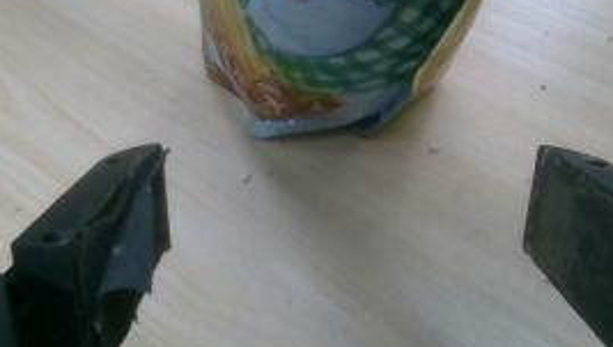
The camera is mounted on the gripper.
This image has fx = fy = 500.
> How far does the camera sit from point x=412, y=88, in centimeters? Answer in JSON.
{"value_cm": 13.6}
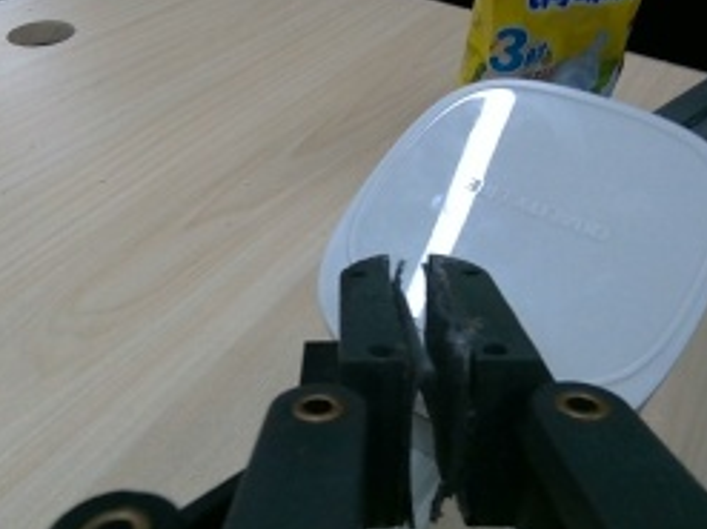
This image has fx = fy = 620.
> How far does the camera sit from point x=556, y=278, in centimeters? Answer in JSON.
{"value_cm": 11.8}
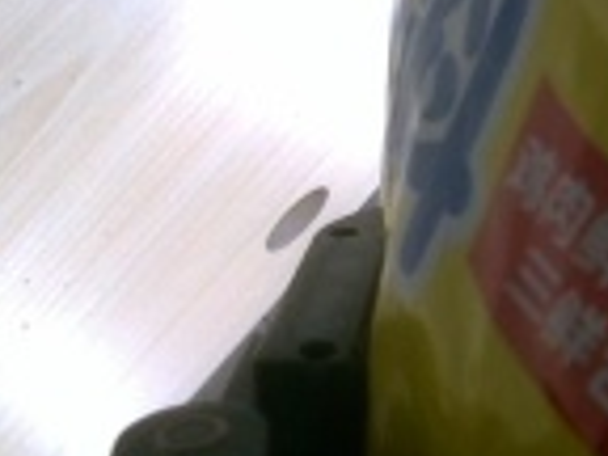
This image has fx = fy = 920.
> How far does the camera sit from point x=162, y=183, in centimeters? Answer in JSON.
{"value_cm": 40.7}
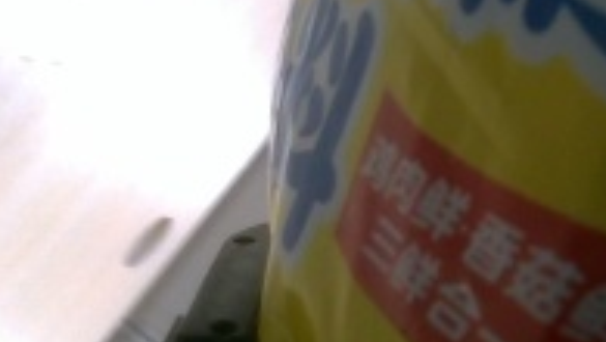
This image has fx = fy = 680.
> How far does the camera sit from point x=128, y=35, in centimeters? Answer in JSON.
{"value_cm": 33.4}
